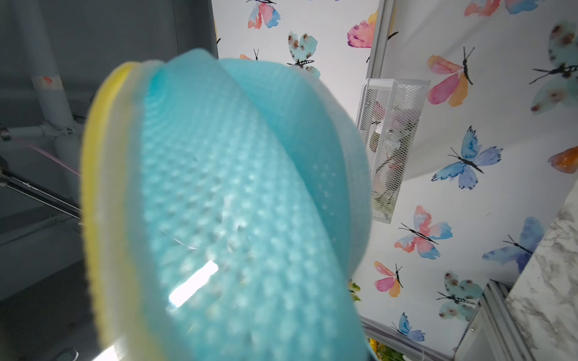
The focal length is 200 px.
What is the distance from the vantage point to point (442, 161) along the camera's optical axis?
1.667 ft

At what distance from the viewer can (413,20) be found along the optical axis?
1.485 feet

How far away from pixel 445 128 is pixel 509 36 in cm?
18.2

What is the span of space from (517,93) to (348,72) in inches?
13.93

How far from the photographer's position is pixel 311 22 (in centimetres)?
55.0

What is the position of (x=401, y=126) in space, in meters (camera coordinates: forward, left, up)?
(0.367, -0.202, 0.089)

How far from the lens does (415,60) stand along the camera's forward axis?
0.474 meters

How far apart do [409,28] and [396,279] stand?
0.646 meters

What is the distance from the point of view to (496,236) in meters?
0.497

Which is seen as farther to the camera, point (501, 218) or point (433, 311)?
point (433, 311)

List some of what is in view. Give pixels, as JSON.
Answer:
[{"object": "blurred mesh", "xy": [234, 203]}]

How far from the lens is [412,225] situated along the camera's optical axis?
582 mm

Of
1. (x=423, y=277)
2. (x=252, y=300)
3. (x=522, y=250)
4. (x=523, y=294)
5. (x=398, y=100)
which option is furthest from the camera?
(x=423, y=277)

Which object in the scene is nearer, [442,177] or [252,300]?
[252,300]

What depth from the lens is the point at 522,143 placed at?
43.1 cm

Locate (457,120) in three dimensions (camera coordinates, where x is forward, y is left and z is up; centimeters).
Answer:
(47.1, -39.0, 12.8)

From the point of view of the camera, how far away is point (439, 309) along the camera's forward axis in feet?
1.981

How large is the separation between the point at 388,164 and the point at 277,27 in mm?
493
